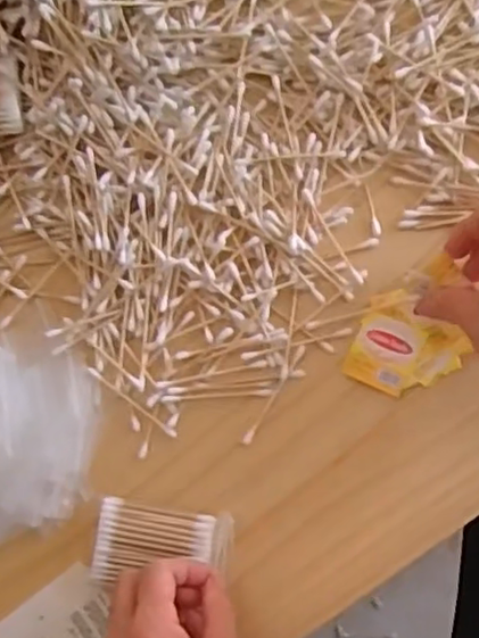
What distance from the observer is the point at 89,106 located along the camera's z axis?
19.28 inches

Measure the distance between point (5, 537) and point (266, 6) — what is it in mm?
382

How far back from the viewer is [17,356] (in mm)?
481

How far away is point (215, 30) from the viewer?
50.2 centimetres

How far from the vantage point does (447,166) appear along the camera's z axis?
0.468m

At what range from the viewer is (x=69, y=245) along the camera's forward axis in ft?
1.618

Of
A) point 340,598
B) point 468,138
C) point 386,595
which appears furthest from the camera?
point 386,595

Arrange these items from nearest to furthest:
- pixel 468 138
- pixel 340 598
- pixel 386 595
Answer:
pixel 340 598, pixel 468 138, pixel 386 595

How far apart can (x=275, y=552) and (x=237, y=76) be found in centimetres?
30.4

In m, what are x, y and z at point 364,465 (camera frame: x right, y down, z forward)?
(0.075, 0.089, 0.439)

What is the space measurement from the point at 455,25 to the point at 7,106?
28.6 cm

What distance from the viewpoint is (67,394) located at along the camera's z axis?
46.7 cm

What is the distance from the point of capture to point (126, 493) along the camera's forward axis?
45.7 centimetres

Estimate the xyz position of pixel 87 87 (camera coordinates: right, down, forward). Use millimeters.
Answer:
(-97, -146, 490)

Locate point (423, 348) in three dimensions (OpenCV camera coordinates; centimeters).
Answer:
(11.0, 1.9, 44.8)

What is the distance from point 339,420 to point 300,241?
111mm

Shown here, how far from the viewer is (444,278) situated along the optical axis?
431 mm

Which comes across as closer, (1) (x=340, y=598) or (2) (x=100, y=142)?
(1) (x=340, y=598)

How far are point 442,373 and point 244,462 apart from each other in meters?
0.131

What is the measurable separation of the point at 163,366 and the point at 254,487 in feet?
0.315

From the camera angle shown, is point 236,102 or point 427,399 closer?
point 427,399

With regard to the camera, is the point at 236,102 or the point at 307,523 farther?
the point at 236,102

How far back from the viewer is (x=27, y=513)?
45.2 centimetres
